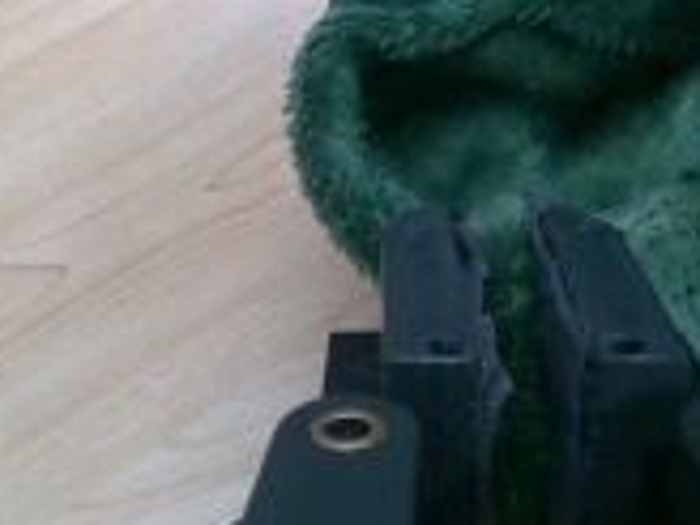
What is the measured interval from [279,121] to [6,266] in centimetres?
7.3

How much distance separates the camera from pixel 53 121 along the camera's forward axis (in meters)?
0.236

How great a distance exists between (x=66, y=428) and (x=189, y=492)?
30 millimetres

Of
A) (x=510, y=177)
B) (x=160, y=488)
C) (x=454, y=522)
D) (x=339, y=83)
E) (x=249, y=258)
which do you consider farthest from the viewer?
(x=249, y=258)

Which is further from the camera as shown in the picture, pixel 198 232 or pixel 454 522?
pixel 198 232

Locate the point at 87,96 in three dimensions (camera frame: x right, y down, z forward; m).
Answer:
(-0.067, -0.043, 0.240)

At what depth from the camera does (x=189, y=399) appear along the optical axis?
0.658 ft

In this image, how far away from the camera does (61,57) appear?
24.6 cm

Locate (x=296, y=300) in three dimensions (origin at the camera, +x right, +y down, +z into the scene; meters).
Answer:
(-0.012, 0.008, 0.211)

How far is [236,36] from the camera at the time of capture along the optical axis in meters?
0.249

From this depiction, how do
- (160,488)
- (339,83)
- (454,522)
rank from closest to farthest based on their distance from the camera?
1. (454,522)
2. (339,83)
3. (160,488)

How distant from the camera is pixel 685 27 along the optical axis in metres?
0.138

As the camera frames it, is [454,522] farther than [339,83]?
No

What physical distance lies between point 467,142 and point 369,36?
2.4cm

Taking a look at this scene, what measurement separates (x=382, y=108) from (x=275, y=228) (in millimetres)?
107

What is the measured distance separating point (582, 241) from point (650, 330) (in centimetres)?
1.7

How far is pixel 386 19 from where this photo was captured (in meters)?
0.106

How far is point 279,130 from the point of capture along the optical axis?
9.20 inches

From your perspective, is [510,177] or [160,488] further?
[160,488]

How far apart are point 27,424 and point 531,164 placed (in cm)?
12.7

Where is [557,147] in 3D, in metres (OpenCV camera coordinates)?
(0.029, -0.016, 0.130)

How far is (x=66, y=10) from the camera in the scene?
0.254m

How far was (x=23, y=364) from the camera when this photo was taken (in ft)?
0.674
